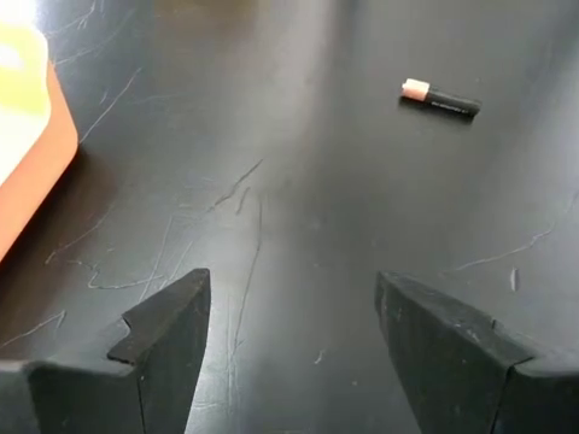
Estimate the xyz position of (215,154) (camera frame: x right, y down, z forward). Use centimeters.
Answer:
(-4.4, -3.6, 22.7)

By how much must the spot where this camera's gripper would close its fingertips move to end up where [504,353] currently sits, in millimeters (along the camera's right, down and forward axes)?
(33, 2, -45)

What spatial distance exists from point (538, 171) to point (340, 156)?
0.124 m

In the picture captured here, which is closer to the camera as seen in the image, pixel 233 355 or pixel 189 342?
pixel 189 342

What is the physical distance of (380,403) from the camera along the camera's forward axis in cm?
16.5

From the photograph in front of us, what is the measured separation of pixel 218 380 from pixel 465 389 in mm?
116

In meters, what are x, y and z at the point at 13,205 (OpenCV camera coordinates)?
(-0.122, -0.005, 0.163)

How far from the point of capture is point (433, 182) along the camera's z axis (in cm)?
23.6

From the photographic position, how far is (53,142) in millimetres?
180

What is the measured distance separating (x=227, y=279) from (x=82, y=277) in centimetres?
6.9

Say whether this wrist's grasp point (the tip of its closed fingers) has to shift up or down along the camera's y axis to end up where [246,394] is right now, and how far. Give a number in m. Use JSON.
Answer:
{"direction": "down", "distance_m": 0.054}

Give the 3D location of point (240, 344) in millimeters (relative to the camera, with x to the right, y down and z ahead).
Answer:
(-22, 56, 171)

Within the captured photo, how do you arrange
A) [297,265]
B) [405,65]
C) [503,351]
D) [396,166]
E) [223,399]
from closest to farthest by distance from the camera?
1. [503,351]
2. [223,399]
3. [297,265]
4. [396,166]
5. [405,65]

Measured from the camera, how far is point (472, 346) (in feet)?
0.221

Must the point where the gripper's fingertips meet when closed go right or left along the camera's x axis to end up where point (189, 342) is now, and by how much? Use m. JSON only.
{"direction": "left", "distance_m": 0.022}

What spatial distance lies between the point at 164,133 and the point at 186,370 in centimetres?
17.9

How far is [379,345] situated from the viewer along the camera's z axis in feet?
0.587

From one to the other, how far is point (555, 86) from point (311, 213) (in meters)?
0.227

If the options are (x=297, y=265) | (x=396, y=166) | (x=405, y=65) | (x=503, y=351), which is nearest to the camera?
(x=503, y=351)

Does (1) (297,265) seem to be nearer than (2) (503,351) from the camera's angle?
No

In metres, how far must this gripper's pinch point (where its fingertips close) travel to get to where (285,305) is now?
0.076

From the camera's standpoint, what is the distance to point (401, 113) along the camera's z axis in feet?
0.867

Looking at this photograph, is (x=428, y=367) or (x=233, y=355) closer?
(x=428, y=367)

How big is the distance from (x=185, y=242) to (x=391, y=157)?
0.133 metres

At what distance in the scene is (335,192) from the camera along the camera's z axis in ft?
0.730

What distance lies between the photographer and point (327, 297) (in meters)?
0.188

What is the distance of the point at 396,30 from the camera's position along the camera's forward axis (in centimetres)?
31.9
